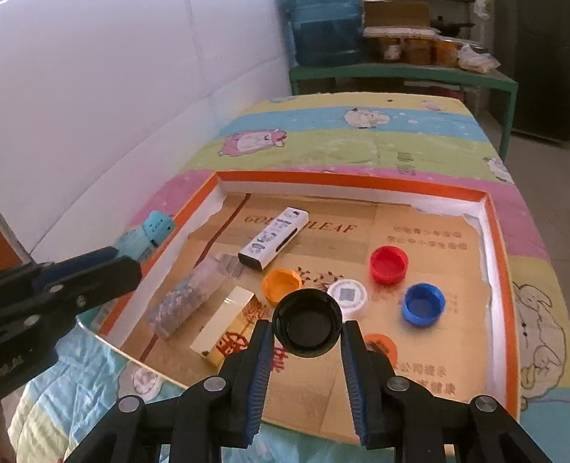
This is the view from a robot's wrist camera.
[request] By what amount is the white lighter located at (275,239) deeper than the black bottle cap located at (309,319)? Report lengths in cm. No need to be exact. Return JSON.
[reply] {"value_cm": 13}
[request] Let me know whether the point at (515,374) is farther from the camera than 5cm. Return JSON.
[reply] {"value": true}
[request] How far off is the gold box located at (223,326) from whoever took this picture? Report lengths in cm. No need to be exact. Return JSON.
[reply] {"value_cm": 19}
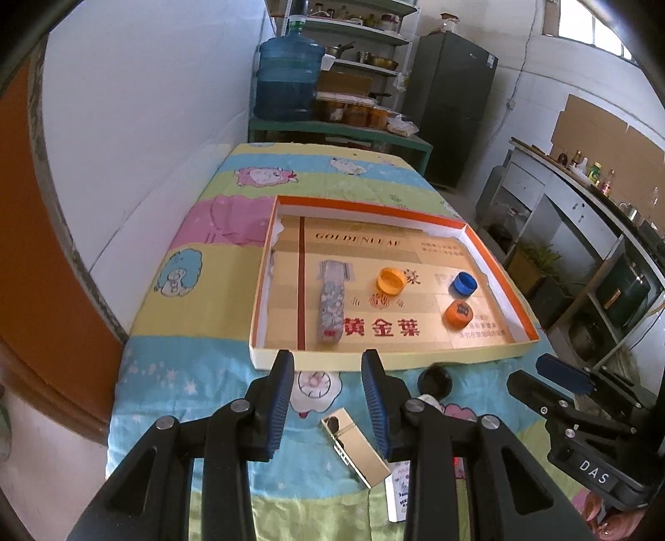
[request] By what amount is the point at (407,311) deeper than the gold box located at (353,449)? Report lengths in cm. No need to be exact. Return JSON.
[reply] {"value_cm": 11}
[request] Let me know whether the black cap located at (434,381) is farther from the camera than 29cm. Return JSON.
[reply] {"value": false}
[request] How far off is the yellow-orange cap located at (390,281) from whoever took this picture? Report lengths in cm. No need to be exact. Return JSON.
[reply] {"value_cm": 26}
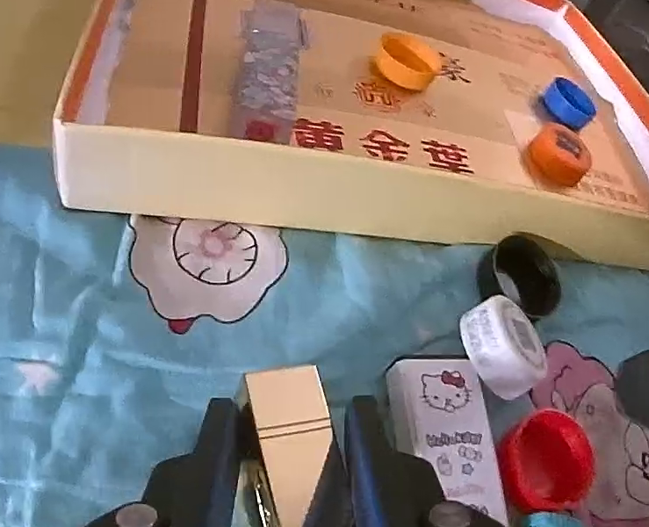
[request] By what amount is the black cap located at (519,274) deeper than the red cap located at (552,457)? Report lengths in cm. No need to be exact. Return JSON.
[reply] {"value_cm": 4}
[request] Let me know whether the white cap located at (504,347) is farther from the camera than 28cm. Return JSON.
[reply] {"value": false}
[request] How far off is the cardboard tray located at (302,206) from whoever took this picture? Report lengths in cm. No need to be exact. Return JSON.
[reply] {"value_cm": 16}
